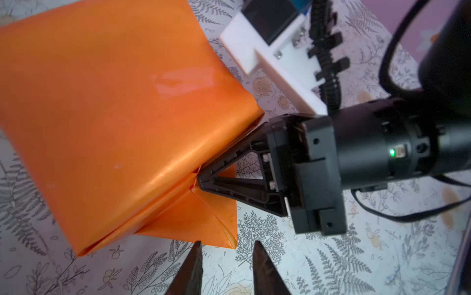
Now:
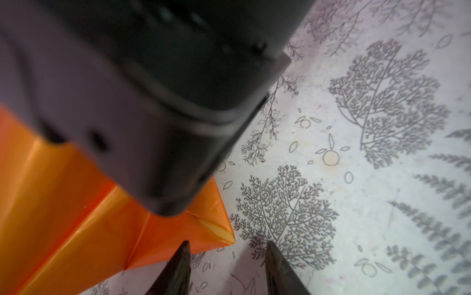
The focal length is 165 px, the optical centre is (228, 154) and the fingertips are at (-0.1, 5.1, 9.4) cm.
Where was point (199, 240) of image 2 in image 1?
[209, 236]
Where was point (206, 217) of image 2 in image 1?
[224, 223]
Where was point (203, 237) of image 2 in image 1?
[213, 235]
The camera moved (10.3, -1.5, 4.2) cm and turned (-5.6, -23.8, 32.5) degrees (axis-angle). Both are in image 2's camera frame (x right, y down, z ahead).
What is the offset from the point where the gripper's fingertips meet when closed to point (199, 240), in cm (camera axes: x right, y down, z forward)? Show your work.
Match in image 1: (209, 236)
Lens distortion: small
Without the rotation = (209, 236) rotated by (5.6, 23.8, -32.5) degrees = (321, 202)
Disparity in x = 321 - 199 = 122 px
Pixels from centre = 321 - 228 = 93 px
Depth = (focal length · move right - pixels from centre · move ahead) / disparity = (165 · 10.3 - 93 · 4.2) / 122 = (1699.5 - 390.6) / 122 = 1308.9 / 122 = 10.7 cm
Right of the camera ≈ -1.9 cm
Down from the camera ≈ 5.1 cm
From the fingertips = (right, down, depth) - fingertips = (-1.9, 5.1, 10.7) - (-0.1, 5.1, 9.4) = (-1.8, 0.0, 1.3) cm
Between the fingers? maybe
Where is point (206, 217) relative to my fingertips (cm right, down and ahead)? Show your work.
Match in image 1: (224, 223)
Lens distortion: small
Without the rotation = (224, 223) rotated by (5.6, 23.8, -32.5) degrees = (330, 183)
Disparity in x = 330 - 206 = 124 px
Pixels from centre = 330 - 228 = 102 px
Depth = (focal length · move right - pixels from centre · move ahead) / disparity = (165 · 10.3 - 102 · 4.2) / 124 = (1699.5 - 428.4) / 124 = 1271.1 / 124 = 10.3 cm
Right of the camera ≈ -1.4 cm
Down from the camera ≈ 3.6 cm
From the fingertips = (right, down, depth) - fingertips = (-1.4, 3.6, 10.3) - (-0.1, 5.1, 9.4) = (-1.3, -1.5, 0.9) cm
Between the fingers? maybe
